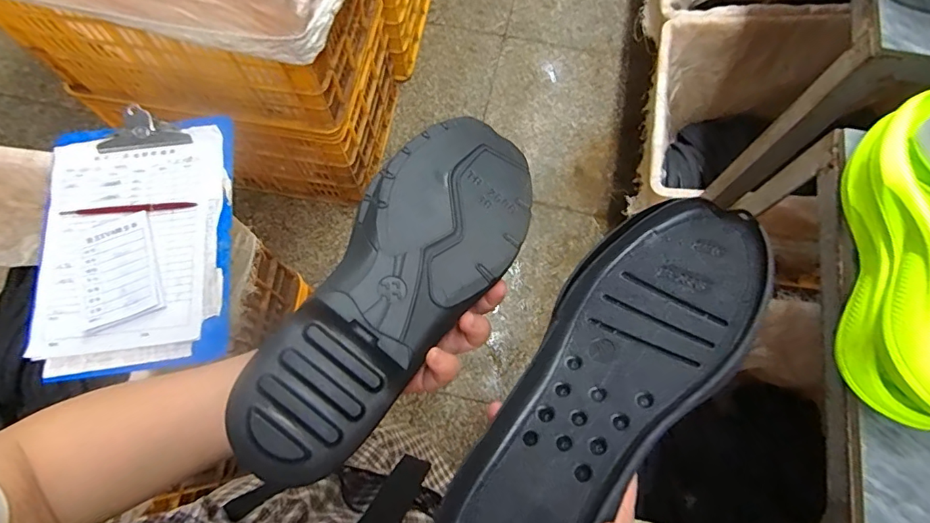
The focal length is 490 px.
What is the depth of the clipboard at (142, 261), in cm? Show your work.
Edges: (128, 107), (128, 372)
Actual size ≈ 31.5 cm
Size in pixels = 372 - 107 = 265 px
Distance = focal length × actual size / size in pixels = 490 × 31.5 / 265 = 58.2 cm
